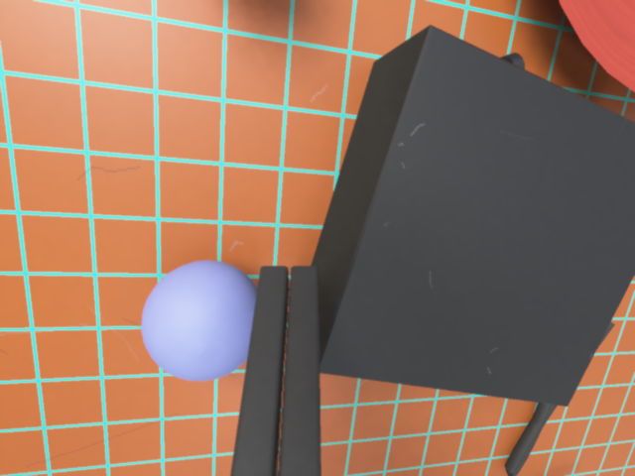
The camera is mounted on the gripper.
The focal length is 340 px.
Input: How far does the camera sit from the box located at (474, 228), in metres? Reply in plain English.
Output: The box located at (474, 228) sits 0.112 metres from the camera.
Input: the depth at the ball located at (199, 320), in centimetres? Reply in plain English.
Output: From the viewpoint of this photo, the ball located at (199, 320) is 10.4 centimetres away.
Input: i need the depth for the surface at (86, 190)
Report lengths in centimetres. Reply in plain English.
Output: The surface at (86, 190) appears at a camera distance of 12.5 centimetres.
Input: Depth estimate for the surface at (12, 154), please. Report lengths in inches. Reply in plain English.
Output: Looking through the camera, the surface at (12, 154) is about 4.6 inches away.
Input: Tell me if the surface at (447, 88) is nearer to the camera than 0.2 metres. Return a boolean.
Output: true
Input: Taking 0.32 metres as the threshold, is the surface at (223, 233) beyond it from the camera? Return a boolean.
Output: false
